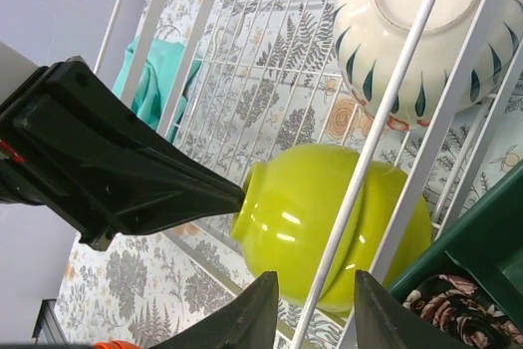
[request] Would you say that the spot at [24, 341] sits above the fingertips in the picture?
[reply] no
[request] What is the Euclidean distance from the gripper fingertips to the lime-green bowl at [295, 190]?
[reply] 8.1 centimeters
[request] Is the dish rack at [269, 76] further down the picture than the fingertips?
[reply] no
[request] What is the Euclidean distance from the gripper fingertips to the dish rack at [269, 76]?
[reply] 36.4 centimeters
